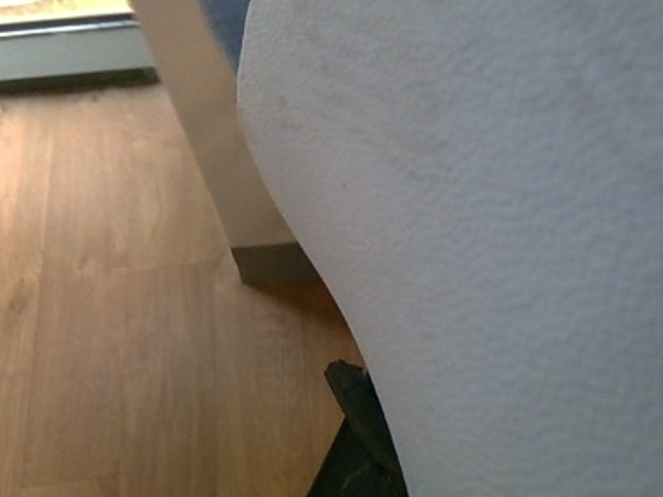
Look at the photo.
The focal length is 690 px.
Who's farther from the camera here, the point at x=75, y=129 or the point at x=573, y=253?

The farther one is the point at x=75, y=129.

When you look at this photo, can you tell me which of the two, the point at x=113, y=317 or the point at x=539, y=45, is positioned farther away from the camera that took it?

The more distant is the point at x=113, y=317.

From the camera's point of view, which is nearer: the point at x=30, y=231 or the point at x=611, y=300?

The nearer one is the point at x=611, y=300.

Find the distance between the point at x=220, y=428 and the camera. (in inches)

31.2 inches.

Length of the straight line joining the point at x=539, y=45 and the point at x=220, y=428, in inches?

Just about 30.3 inches.

